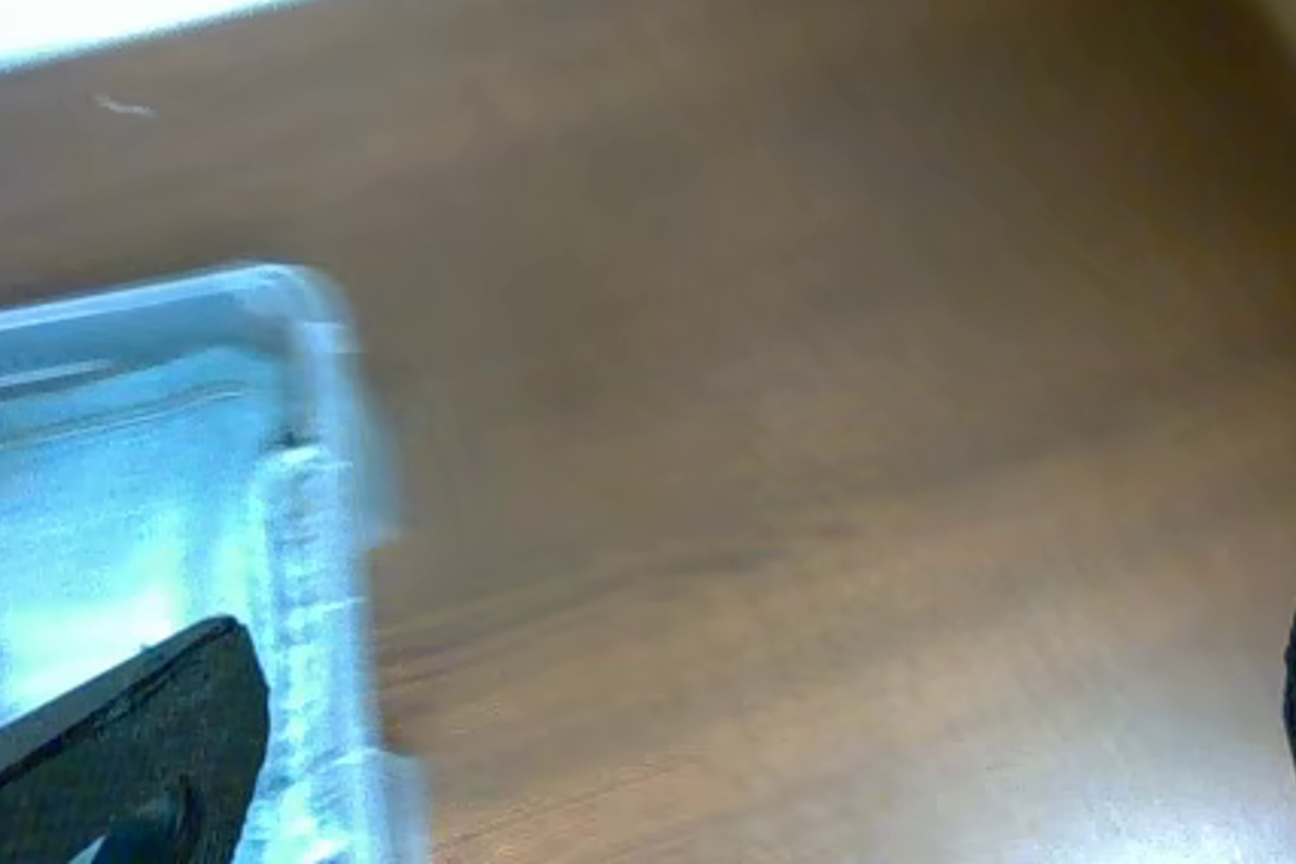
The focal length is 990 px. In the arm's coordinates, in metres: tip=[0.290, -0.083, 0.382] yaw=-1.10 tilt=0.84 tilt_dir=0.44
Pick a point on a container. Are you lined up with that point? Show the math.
Container: at (95, 451)
Spot straight below the gripper: (699, 731)
Gap right in the picture ≈ -0.244 m
Gap up in the picture ≈ 0.097 m
Picture right, in the arm's axes = (cos(yaw), sin(yaw)) = (cos(-1.10), sin(-1.10)) = (0.454, -0.891)
Picture up, in the arm's axes = (-sin(yaw), cos(yaw)) = (0.891, 0.454)
Move = gap right × picture right + gap up × picture up = -0.244 × (0.454, -0.891) + 0.097 × (0.891, 0.454) = (-0.024, 0.261) m
Goal = tip + move = (0.290, -0.083) + (-0.024, 0.261) = (0.266, 0.178) m
Length of the move = √((-0.024)² + 0.261²) = 0.262 m
Lined up (within 0.02 m)? 0.262 ≥ 0.02, so no
